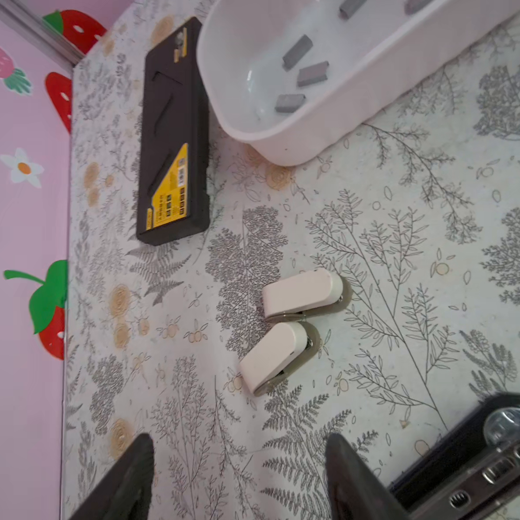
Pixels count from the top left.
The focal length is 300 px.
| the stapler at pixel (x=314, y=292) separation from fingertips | 0.123 m |
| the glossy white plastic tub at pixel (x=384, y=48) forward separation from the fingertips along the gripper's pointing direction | 0.151 m |
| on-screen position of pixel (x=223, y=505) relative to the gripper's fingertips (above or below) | below |
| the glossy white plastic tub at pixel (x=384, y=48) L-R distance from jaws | 0.087 m to the right |
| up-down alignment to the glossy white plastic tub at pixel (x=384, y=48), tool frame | 0.122 m up |
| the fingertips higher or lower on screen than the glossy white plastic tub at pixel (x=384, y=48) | lower |
